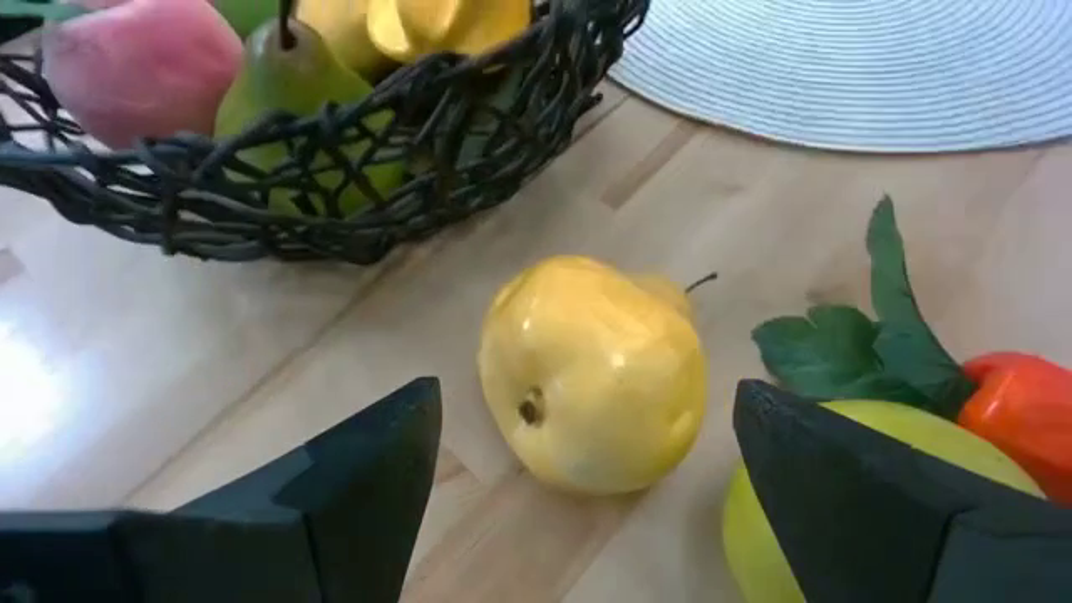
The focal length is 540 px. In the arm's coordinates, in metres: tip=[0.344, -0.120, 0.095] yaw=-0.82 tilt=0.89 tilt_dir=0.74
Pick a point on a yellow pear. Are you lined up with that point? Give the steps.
Yellow pear: at (597, 394)
Where the gripper would land, going straight down: (572, 478)
Error right in the picture: about 0.007 m
Error up in the picture: about 0.019 m
Picture right, in the arm's axes = (cos(yaw), sin(yaw)) = (cos(-0.82), sin(-0.82)) = (0.682, -0.731)
Picture up, in the arm's axes = (-sin(yaw), cos(yaw)) = (0.731, 0.682)
Move = error right * picture right + error up * picture up = 0.007 * (0.682, -0.731) + 0.019 * (0.731, 0.682) = (0.019, 0.008) m
New position = tip + move = (0.344, -0.120) + (0.019, 0.008) = (0.363, -0.112) m
Length of the move = sqrt(0.019^2 + 0.008^2) = 0.021 m
Lined up (within 0.02 m)? 0.021 >= 0.02, so no
